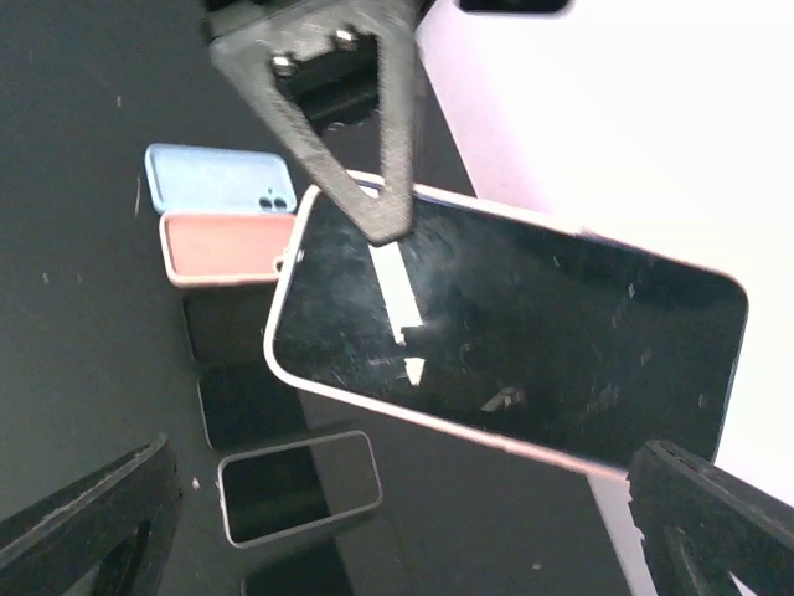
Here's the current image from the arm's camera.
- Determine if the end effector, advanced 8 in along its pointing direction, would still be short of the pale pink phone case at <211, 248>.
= Yes.
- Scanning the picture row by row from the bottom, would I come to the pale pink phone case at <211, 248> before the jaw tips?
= No.
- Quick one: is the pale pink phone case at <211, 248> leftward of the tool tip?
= Yes.
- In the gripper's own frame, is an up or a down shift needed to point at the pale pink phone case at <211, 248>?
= Down.
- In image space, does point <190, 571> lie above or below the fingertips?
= Below.
